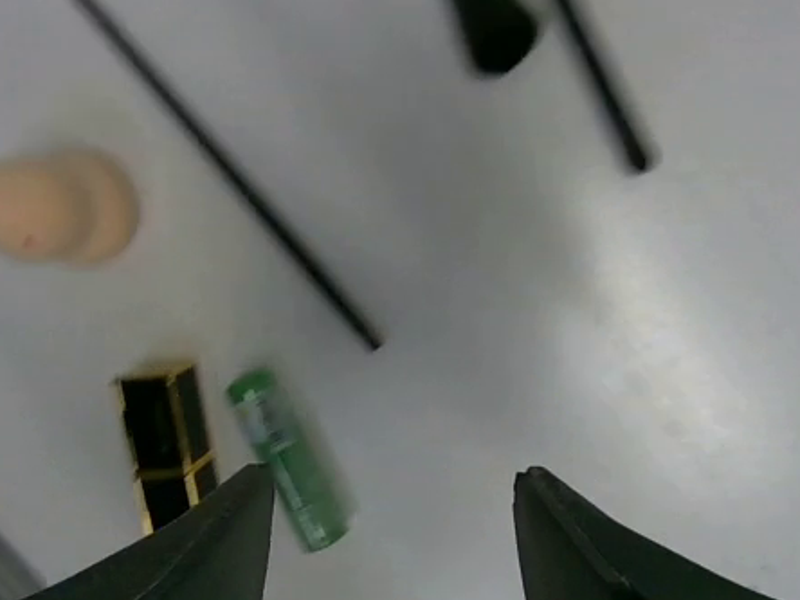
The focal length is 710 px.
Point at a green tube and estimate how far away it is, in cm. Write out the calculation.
Position in the image: (289, 462)
Opposite edges: (244, 374), (333, 543)
Span in the image = √((333 − 244)² + (543 − 374)²) = 191 px
Physical span ≈ 7.0 cm
Distance = focal length × physical span / span in the image = 710 × 7.0 / 191 = 26.0 cm
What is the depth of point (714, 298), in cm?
23.1
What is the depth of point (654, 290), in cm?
23.3
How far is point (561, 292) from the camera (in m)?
0.238
